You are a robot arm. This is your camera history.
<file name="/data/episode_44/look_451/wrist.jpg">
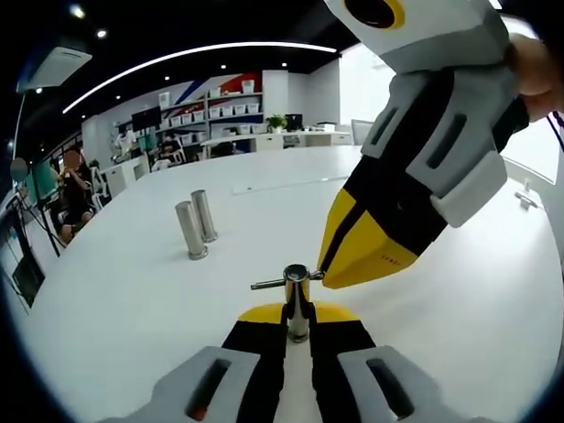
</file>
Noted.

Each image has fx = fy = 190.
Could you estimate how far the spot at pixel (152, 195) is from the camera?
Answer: 450 millimeters
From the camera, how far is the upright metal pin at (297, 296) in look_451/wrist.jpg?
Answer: 94 millimeters
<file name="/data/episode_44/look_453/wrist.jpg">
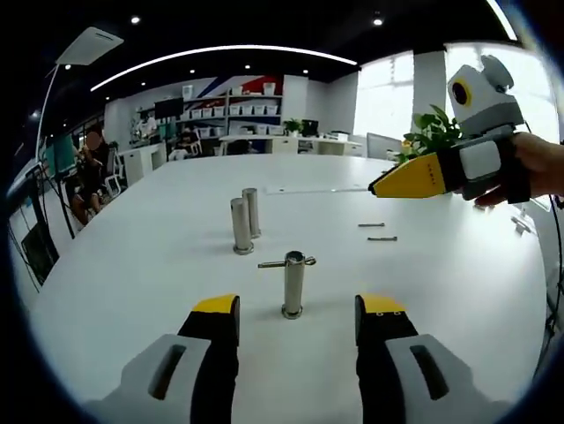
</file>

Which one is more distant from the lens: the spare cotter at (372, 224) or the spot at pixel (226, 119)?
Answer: The spot at pixel (226, 119)
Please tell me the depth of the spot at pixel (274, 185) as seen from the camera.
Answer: 458 millimeters
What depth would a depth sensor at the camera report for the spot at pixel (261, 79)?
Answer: 4515 millimeters
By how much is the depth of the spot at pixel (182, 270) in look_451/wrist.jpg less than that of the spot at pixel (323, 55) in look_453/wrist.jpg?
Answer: 2724 millimeters
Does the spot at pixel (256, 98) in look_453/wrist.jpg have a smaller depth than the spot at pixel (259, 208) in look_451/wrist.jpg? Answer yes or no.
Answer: No
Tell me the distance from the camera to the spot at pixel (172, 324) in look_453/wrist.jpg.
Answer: 116 millimeters
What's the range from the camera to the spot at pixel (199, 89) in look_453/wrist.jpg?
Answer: 4092 millimeters
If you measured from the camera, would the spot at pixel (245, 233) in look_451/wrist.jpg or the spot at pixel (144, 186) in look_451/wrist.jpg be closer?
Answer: The spot at pixel (245, 233) in look_451/wrist.jpg
